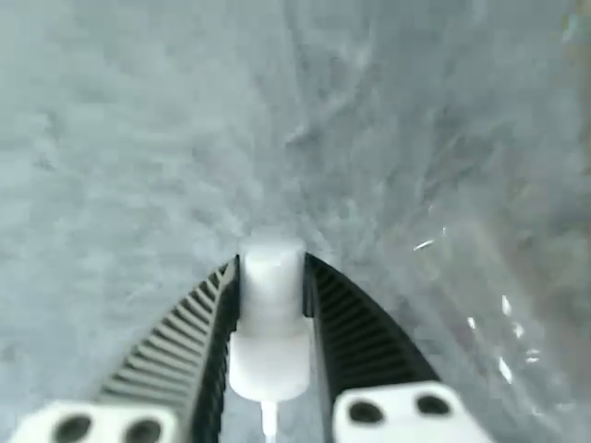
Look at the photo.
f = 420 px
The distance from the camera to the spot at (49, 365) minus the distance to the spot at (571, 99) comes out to 3.5 cm.
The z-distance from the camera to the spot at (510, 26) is 14.3 cm.
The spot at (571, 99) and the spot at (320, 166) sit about 9.1 cm from each other.
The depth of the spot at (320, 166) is 15.7 cm.
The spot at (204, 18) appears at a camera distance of 14.9 cm.
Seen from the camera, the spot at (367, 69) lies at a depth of 14.9 cm.
